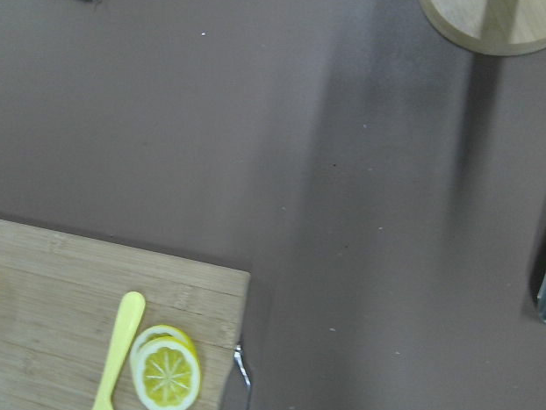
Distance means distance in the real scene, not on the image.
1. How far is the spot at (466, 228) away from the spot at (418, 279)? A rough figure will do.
58 mm.
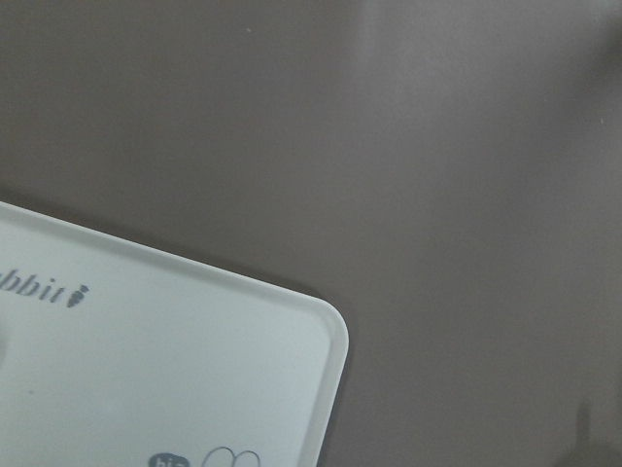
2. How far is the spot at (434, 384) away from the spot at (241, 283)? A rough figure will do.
189 mm.
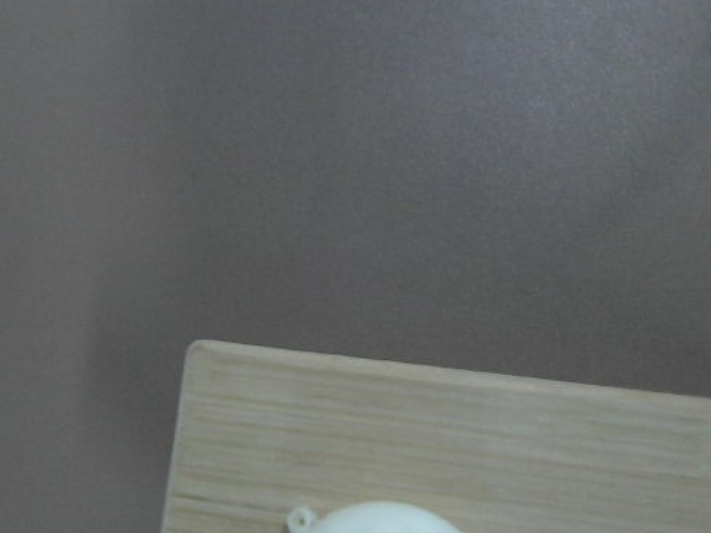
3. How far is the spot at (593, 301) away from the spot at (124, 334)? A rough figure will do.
139 mm.
